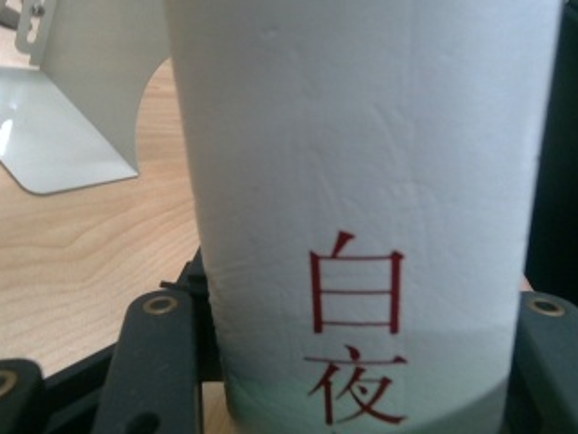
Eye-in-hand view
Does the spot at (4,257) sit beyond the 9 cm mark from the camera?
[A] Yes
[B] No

[A]

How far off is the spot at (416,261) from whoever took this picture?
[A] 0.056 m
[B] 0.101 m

[A]

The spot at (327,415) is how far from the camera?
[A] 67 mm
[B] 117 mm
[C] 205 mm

[A]

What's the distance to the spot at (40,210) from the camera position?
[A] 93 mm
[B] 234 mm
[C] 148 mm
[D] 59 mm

[B]

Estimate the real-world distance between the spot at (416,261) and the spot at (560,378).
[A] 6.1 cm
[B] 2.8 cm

[B]

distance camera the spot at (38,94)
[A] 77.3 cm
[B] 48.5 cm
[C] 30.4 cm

[C]

